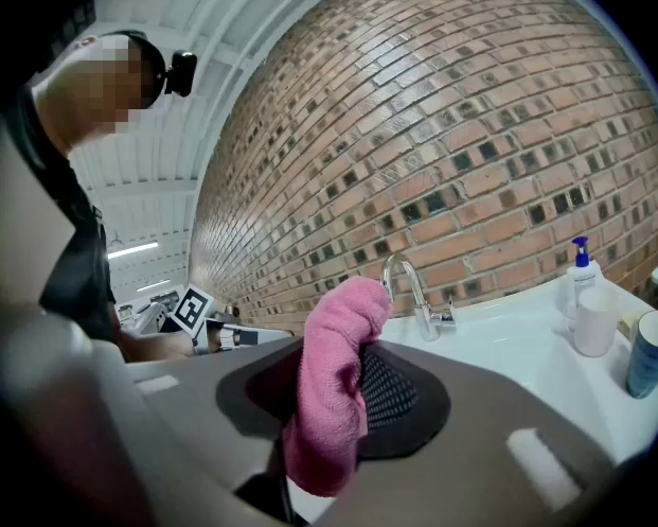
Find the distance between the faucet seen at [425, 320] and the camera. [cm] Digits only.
35.7
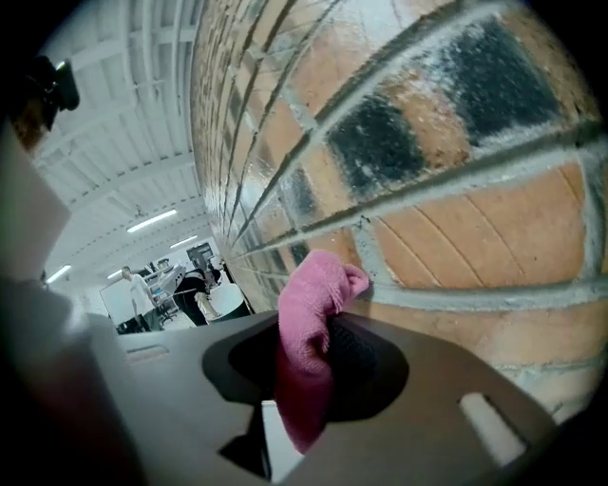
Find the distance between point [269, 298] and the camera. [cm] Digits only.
44.5
